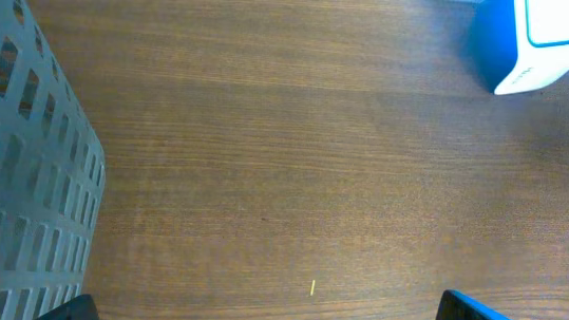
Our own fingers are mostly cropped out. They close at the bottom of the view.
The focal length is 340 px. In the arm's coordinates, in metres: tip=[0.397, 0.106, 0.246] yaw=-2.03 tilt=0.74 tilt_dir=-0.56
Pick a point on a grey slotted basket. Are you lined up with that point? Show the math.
Grey slotted basket: at (19, 156)
Spot straight below the gripper: (244, 296)
Error right in the image ≈ -0.132 m
Error up in the image ≈ 0.074 m
Image right, in the arm's axes = (cos(yaw), sin(yaw)) = (cos(-2.03), sin(-2.03)) = (-0.443, -0.896)
Image up, in the arm's axes = (-sin(yaw), cos(yaw)) = (0.896, -0.443)
Move = error right * image right + error up * image up = -0.132 * (-0.443, -0.896) + 0.074 * (0.896, -0.443) = (0.125, 0.085) m
New position = tip + move = (0.397, 0.106) + (0.125, 0.085) = (0.522, 0.191) m
Length of the move = sqrt(0.125^2 + 0.085^2) = 0.151 m
Lined up (within 0.02 m)? 0.151 >= 0.02, so no
